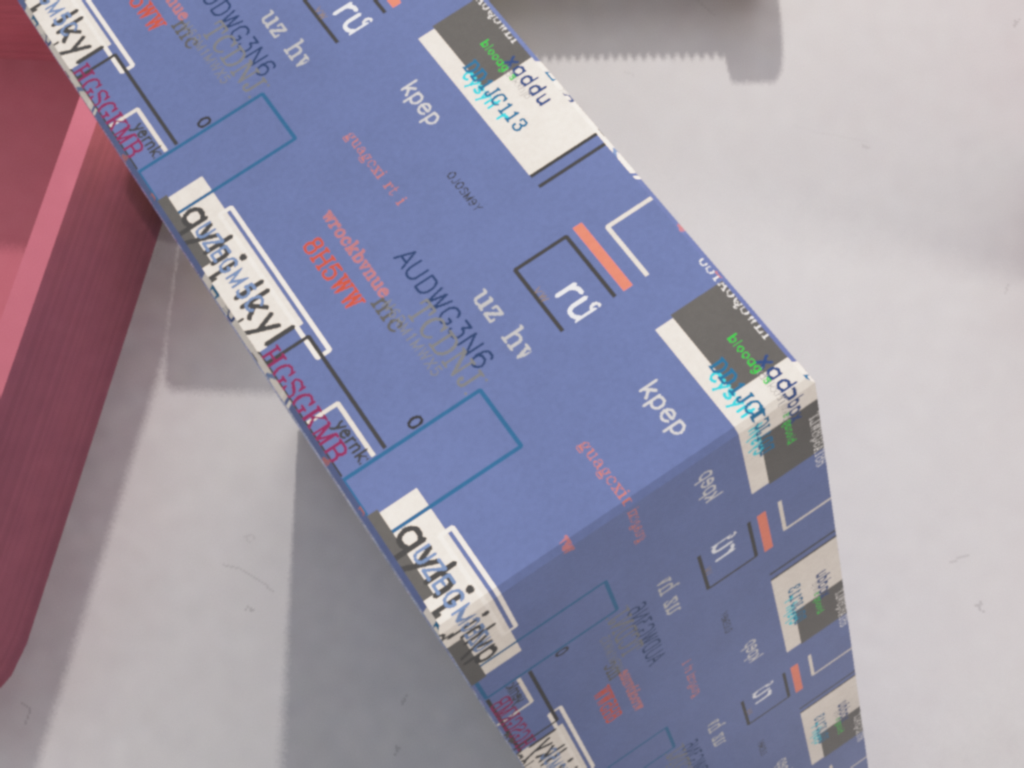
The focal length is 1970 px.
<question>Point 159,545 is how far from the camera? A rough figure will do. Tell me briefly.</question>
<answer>Point 159,545 lies at roughly 49 centimeters from the camera.</answer>
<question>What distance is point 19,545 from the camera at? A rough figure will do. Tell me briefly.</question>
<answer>The camera's distance to point 19,545 comes out to 48 centimeters.</answer>
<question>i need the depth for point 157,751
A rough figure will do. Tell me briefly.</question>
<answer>The image puts point 157,751 at a depth of 47 centimeters.</answer>
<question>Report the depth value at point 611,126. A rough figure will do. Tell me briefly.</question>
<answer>The image puts point 611,126 at a depth of 52 centimeters.</answer>
